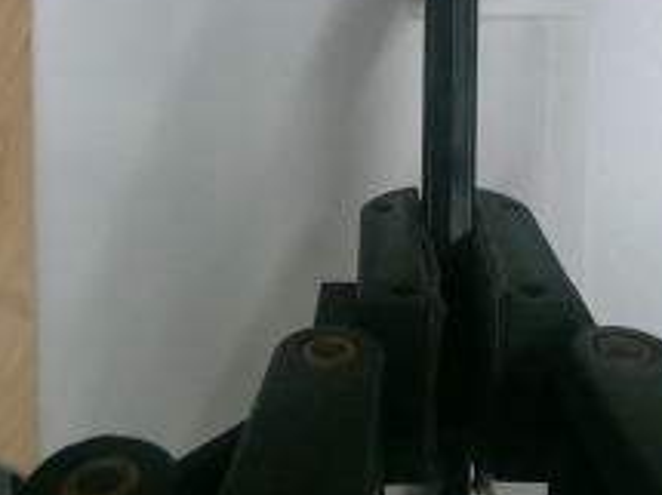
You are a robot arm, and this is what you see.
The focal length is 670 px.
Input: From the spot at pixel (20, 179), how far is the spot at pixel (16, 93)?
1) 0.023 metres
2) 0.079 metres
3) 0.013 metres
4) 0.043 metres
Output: 4
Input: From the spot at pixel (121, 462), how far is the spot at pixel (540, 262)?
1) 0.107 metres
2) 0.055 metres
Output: 2
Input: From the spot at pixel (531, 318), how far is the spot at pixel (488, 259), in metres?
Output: 0.012 metres
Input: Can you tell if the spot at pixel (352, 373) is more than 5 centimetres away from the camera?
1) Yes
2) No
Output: 1
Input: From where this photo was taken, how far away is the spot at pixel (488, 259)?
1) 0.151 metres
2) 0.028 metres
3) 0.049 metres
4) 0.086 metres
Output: 4
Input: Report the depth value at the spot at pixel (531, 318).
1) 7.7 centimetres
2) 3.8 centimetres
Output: 1
